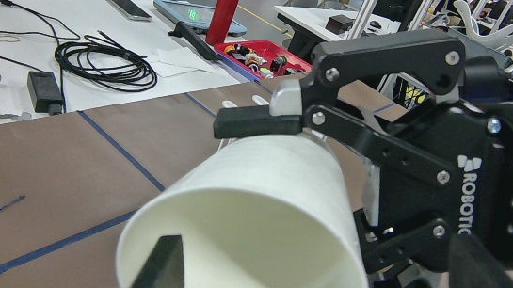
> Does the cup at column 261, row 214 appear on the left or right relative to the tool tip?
Left.
